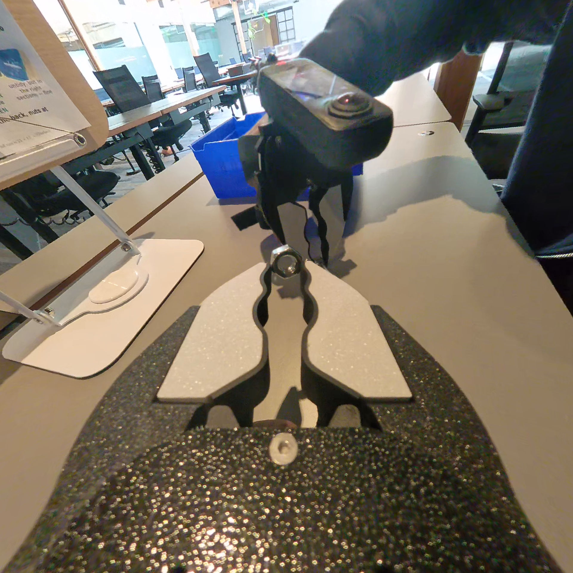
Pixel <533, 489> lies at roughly 13.2 cm from the camera.
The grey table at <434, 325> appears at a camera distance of 21.1 cm.
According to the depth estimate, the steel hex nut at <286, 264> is 13.5 cm from the camera.
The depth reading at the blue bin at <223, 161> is 41.8 cm.
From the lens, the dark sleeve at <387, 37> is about 21.1 cm away.
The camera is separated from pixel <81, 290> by 32.7 cm.
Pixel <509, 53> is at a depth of 106.1 cm.
